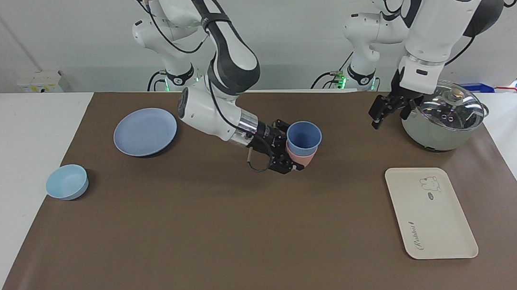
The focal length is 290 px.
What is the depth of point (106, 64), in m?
1.837
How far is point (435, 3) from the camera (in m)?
0.503
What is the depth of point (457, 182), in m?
1.007
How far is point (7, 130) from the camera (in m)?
1.101
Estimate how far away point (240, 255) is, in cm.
85.4
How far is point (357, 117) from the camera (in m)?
1.170
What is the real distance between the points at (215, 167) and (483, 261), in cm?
87.7
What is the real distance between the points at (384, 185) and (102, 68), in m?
1.808
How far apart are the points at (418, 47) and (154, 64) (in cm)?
168.1
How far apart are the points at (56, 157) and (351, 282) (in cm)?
106.6
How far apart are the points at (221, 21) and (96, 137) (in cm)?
73.9
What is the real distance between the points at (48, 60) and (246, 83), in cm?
178.1
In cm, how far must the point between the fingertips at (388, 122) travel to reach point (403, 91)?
13.1
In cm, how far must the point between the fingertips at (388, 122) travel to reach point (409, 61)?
20.6
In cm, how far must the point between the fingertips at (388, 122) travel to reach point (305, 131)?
21.5
